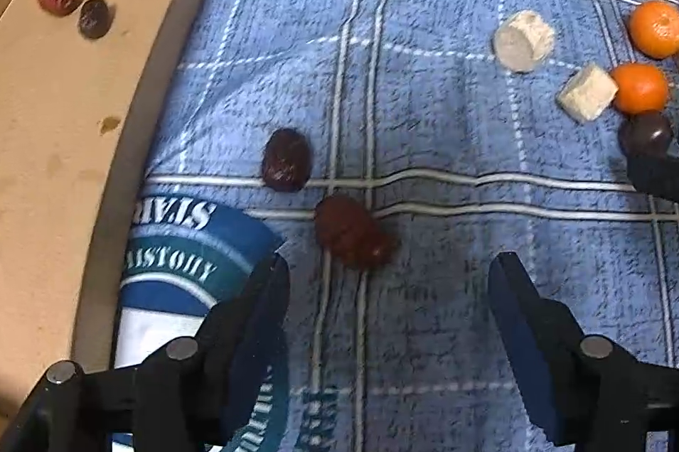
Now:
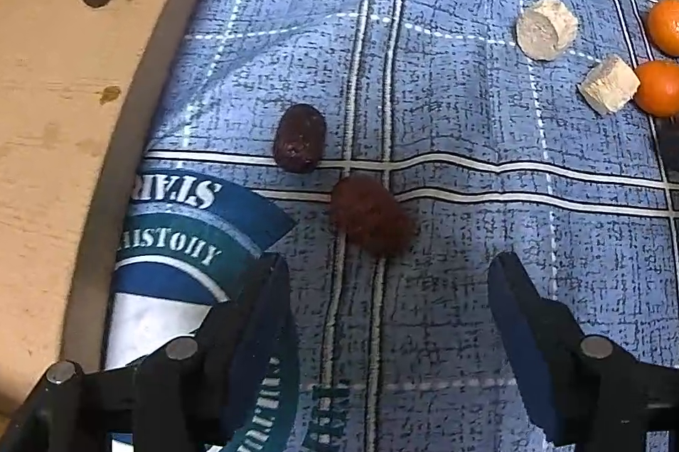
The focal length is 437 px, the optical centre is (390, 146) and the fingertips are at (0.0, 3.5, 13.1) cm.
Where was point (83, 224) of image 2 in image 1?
[88, 246]
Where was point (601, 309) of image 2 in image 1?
[581, 314]
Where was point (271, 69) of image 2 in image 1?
[258, 95]
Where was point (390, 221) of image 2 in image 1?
[371, 236]
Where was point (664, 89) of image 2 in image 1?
[641, 94]
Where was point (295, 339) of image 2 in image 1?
[285, 347]
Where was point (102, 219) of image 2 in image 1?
[106, 241]
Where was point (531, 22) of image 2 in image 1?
[507, 36]
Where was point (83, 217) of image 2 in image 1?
[88, 240]
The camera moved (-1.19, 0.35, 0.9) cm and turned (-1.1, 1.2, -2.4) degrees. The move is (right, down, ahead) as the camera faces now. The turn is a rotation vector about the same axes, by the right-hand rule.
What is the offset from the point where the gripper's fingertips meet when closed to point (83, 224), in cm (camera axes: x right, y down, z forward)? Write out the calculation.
Match in image 1: (88, 246)
Lens distortion: too large to triangulate
Depth ~ 11.1 cm
Right of the camera ~ -9.6 cm
Down from the camera ~ 2.4 cm
From the fingertips = (right, down, depth) - fingertips = (-9.6, 2.4, 11.1) - (0.0, 3.5, 13.1) = (-9.6, -1.1, -2.0) cm
Would the fingertips close on that exact spot? no
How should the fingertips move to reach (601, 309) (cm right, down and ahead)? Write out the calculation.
Match in image 1: (581, 314)
Lens distortion: too large to triangulate
Depth ~ 14.9 cm
Right of the camera ~ 8.3 cm
Down from the camera ~ 6.4 cm
From the fingertips = (right, down, depth) - fingertips = (8.3, 6.4, 14.9) - (0.0, 3.5, 13.1) = (8.3, 2.9, 1.8) cm
Would the fingertips close on that exact spot? no
